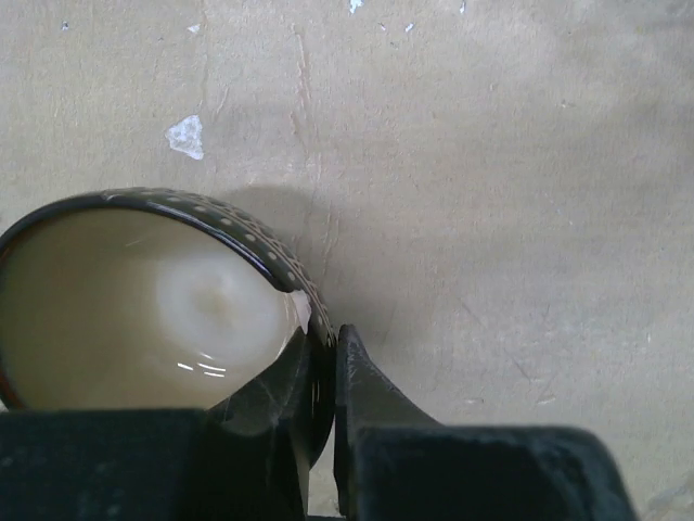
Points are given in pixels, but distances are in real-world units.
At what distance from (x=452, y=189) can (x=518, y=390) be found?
91mm

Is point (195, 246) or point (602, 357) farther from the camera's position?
point (602, 357)

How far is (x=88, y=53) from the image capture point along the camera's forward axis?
0.170m

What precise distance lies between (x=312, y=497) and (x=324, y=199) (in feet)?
0.371

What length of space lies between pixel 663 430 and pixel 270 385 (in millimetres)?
179

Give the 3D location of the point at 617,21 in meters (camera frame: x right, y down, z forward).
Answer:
(0.095, -0.087, 0.149)

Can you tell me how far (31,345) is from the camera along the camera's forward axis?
139mm

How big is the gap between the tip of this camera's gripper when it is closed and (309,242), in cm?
4.5

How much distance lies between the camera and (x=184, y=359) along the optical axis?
0.167 metres

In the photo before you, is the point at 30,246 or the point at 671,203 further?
the point at 671,203

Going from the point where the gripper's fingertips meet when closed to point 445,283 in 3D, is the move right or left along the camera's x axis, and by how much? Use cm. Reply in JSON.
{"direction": "right", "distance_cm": 4.6}

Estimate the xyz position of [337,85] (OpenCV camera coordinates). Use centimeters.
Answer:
(-0.6, -6.9, 16.3)

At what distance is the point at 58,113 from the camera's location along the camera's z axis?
0.176 metres

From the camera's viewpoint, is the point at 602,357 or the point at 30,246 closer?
the point at 30,246

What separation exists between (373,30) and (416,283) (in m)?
0.099

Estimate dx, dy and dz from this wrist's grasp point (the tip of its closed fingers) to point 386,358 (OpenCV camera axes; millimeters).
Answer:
(23, 16, 35)

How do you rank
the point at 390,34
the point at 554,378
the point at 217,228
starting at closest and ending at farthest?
1. the point at 217,228
2. the point at 390,34
3. the point at 554,378

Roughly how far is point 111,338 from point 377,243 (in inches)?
4.29

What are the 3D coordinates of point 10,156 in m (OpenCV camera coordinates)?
(-0.150, -0.047, 0.182)

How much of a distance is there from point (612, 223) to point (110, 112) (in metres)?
0.208

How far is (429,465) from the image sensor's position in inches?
1.22

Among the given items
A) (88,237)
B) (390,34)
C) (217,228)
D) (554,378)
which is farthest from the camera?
(554,378)

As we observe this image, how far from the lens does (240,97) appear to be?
0.550 ft

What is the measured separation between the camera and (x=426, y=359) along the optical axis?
0.182 metres

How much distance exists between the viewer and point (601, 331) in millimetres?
172

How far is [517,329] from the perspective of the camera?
17.5 centimetres

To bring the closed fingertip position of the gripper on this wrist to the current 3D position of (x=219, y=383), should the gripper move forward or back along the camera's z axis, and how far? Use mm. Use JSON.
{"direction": "forward", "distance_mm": 20}
